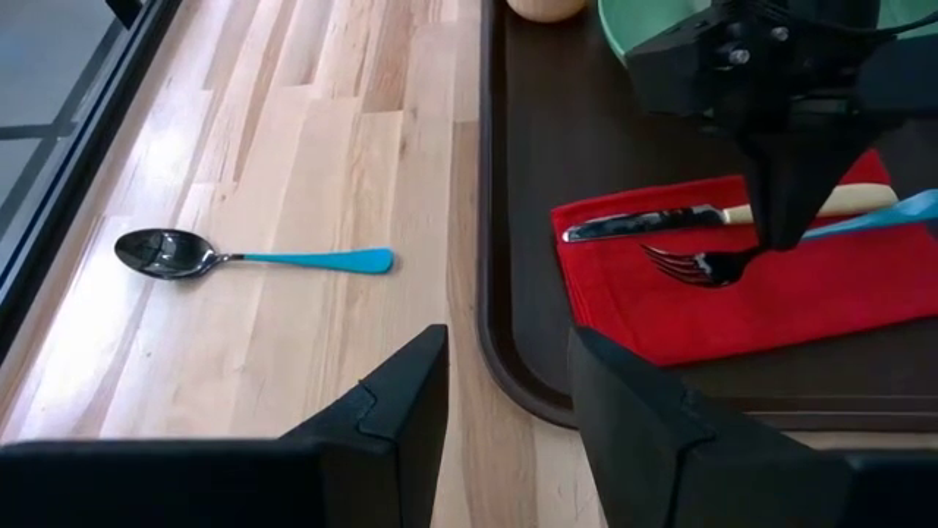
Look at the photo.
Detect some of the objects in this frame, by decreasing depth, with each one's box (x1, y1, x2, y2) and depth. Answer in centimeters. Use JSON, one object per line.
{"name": "dark brown tray", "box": [479, 0, 938, 431], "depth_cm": 37.8}
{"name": "spoon with blue handle", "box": [114, 229, 394, 280], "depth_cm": 33.9}
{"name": "knife with beige handle", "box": [561, 183, 897, 242], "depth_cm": 30.6}
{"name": "fork with blue handle", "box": [642, 189, 938, 287], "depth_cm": 29.5}
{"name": "red cloth napkin", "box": [553, 153, 938, 365], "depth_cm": 28.5}

